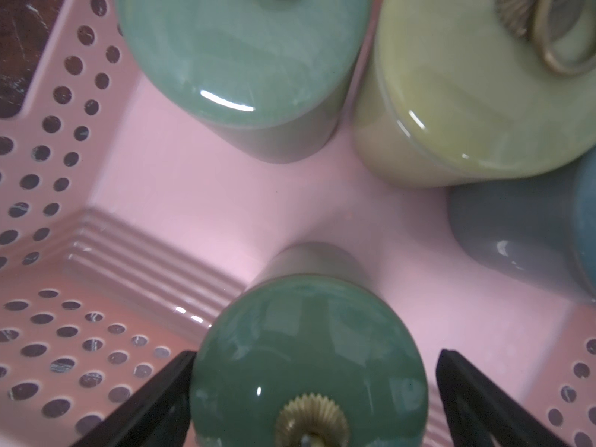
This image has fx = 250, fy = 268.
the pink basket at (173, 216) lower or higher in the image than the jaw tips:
higher
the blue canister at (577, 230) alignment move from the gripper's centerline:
82 mm right and 49 mm up
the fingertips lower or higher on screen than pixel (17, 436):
higher
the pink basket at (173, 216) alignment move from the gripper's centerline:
96 mm left and 16 mm up
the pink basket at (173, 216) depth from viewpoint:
165 mm
